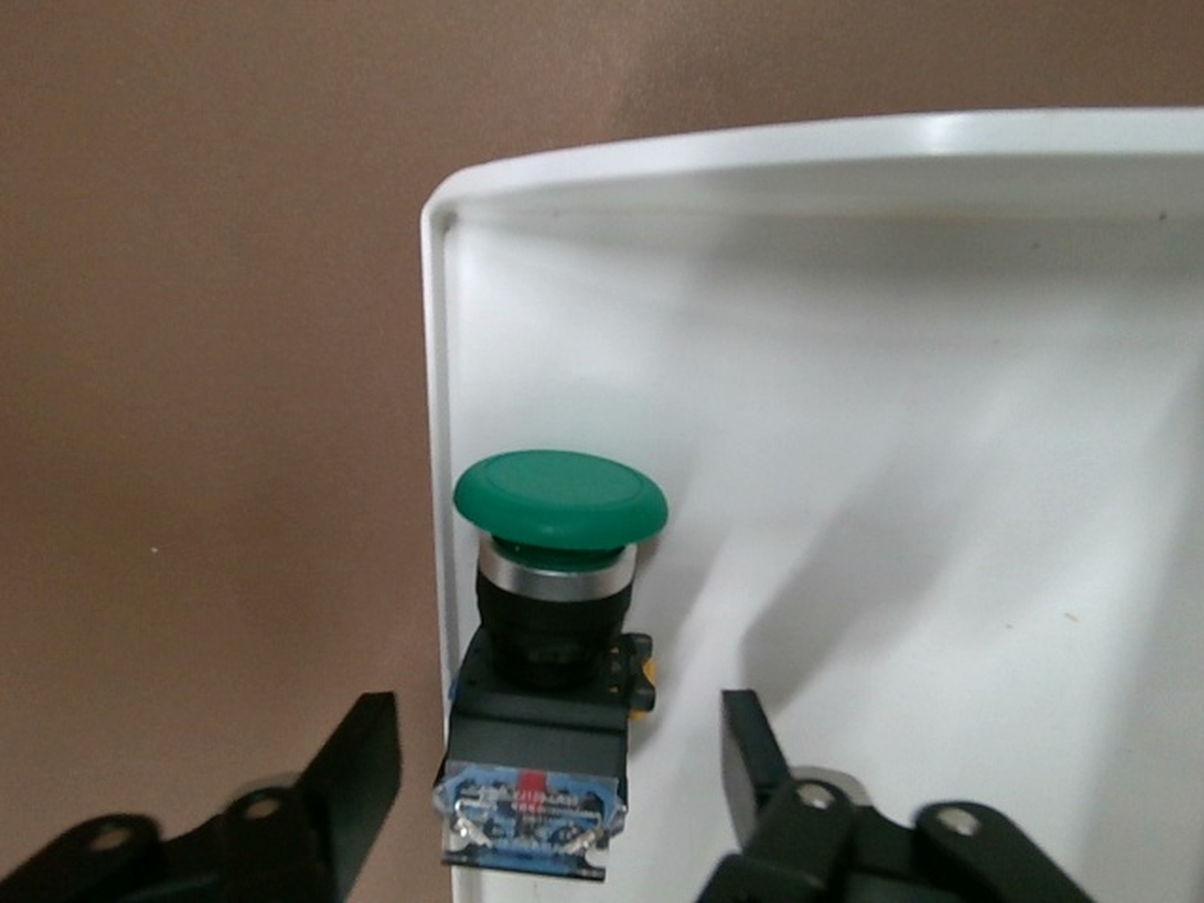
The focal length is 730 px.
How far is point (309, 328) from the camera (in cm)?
22.9
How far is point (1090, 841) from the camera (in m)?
0.168
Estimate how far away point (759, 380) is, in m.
0.154
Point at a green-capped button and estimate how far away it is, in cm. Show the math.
Pixel: (550, 499)
Edge pixels: (456, 488), (666, 512)
Span in the image = sqrt((666 - 456)^2 + (512 - 488)^2) = 211 px
Actual span ≈ 3.8 cm
Depth = focal length * actual span / span in the image = 730 * 3.8 / 211 = 13.1 cm
